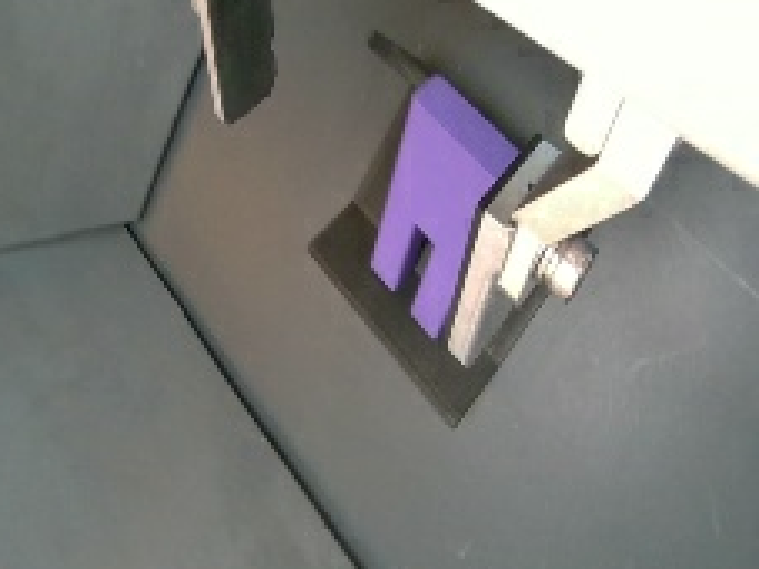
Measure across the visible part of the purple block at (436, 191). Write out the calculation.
Physical size ~ 9.8 cm
Endpoints: (394, 290), (472, 109)
Size in pixels = sqrt((472 - 394)**2 + (290 - 109)**2) = 197 px
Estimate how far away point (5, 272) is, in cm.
43.6
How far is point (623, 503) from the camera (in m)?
0.280
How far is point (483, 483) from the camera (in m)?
0.319
